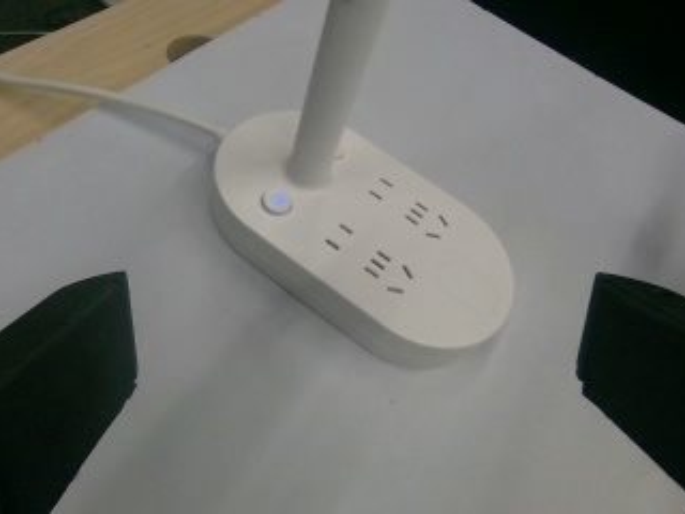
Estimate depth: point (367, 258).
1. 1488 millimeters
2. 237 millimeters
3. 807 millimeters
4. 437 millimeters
2.
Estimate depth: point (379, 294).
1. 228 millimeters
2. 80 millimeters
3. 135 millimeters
1.
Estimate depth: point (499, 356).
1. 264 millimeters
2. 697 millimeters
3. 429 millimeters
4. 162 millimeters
1.
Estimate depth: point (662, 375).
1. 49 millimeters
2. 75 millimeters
2.
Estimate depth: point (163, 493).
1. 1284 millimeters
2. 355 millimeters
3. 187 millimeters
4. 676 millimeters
3.
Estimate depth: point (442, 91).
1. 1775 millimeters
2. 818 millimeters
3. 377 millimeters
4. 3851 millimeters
3.
